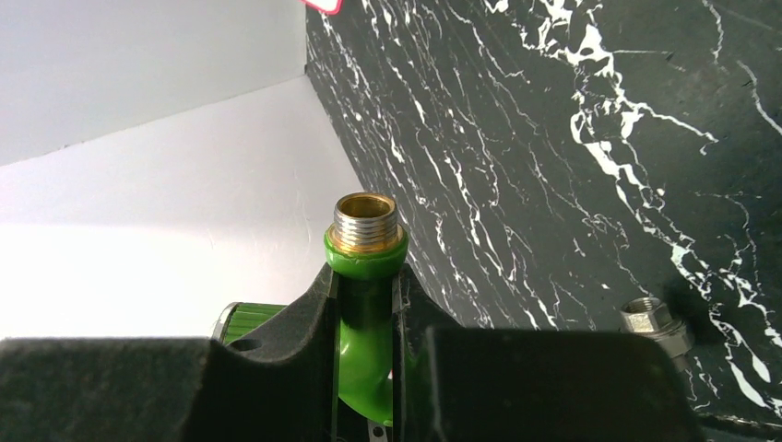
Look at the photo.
width across the silver threaded fitting at [365, 230] (cm) = 2.1
point-to-point distance the silver hex fitting at [647, 319]–the silver threaded fitting at [365, 230] (cm) = 20.6
